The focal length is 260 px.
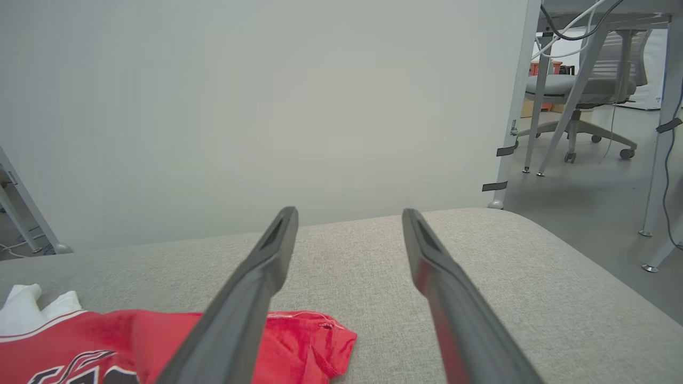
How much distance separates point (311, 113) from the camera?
0.568 meters

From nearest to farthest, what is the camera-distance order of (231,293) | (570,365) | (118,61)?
(231,293)
(570,365)
(118,61)

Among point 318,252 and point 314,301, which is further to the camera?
point 318,252

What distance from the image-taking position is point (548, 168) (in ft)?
5.145

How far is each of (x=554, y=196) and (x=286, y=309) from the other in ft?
4.973

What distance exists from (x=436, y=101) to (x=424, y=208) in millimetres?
269

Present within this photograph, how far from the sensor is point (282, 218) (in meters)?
0.101

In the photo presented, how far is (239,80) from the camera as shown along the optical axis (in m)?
0.530

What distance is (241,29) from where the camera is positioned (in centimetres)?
49.0

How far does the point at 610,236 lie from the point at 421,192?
0.904 meters

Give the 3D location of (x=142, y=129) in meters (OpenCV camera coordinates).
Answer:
(-0.431, -0.133, 0.561)

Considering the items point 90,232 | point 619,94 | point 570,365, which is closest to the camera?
point 570,365

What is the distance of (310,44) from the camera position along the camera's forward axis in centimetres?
50.9

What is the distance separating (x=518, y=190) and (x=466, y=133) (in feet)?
3.311

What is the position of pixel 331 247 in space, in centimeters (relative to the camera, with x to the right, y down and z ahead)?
(-1.2, 7.9, 36.6)

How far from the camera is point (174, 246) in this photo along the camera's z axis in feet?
1.344

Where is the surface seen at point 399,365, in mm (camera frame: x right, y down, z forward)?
(47, 139, 206)

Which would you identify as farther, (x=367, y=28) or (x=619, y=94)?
(x=619, y=94)

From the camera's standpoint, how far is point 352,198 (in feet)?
2.183

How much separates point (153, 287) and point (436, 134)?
591 mm

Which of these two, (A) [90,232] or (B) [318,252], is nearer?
(B) [318,252]

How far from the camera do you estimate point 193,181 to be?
61.9 cm

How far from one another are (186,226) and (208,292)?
45.0 centimetres
